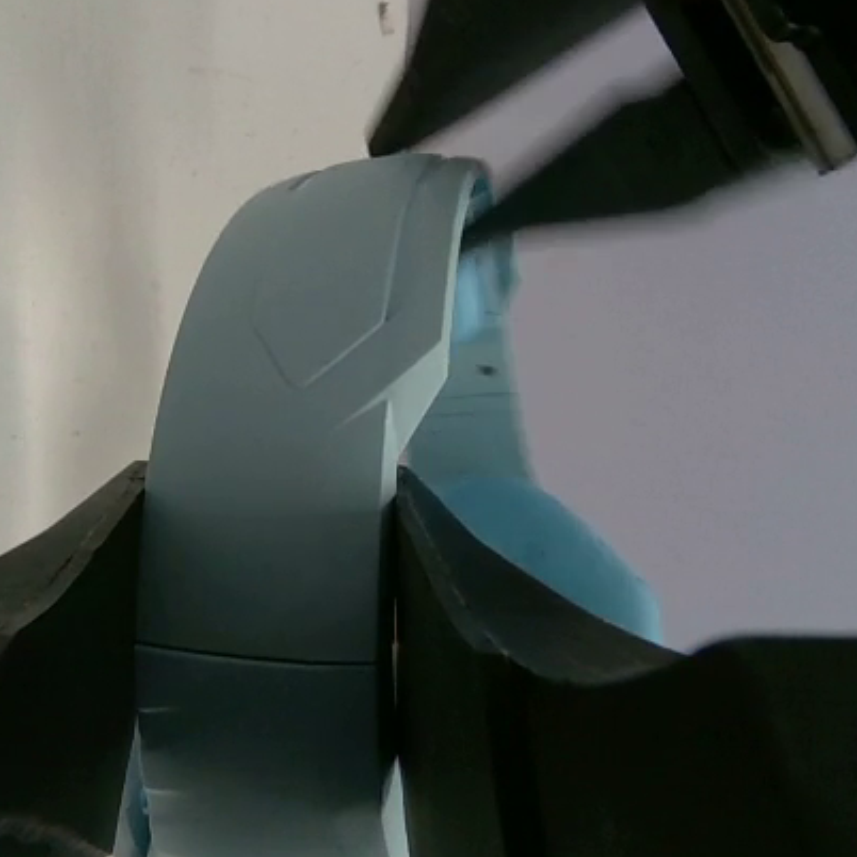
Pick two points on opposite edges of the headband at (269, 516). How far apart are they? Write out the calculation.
Physical size ≈ 3.6 cm
Opposite edges: (146, 503), (392, 530)
Size in the image = √((392 − 146)² + (530 − 503)²) = 247 px
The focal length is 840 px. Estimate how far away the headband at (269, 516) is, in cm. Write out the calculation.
Distance = focal length × physical size / size in the image = 840 × 3.6 / 247 = 12.2 cm
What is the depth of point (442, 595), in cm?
9.0
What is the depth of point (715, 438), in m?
0.640
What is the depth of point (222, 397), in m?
0.124
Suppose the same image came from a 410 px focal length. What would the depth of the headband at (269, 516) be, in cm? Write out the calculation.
Distance = focal length × physical size / size in the image = 410 × 3.6 / 247 = 6.0 cm
